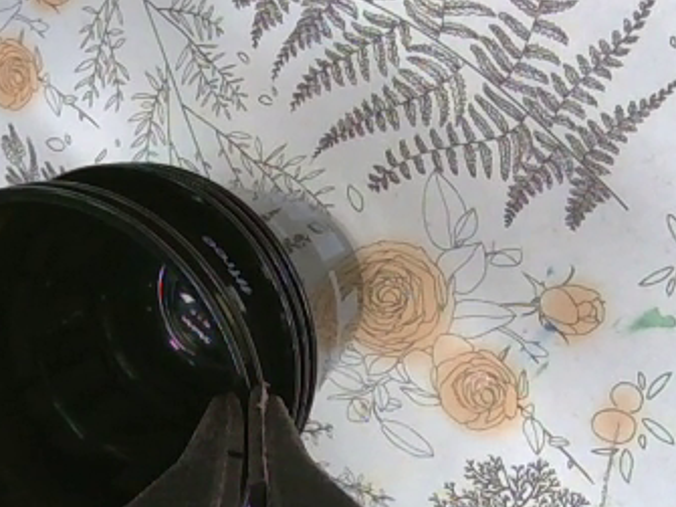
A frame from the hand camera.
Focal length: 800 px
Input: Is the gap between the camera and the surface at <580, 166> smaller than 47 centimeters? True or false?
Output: True.
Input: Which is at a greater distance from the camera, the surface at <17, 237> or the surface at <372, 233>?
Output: The surface at <372, 233> is further away.
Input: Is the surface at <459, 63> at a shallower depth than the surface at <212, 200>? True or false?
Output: False.
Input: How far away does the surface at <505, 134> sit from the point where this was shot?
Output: About 25.4 centimeters from the camera.
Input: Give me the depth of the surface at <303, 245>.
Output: The surface at <303, 245> sits about 27.2 centimeters away.
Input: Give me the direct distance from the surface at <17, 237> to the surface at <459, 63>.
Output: Best guess: 14.6 centimeters.
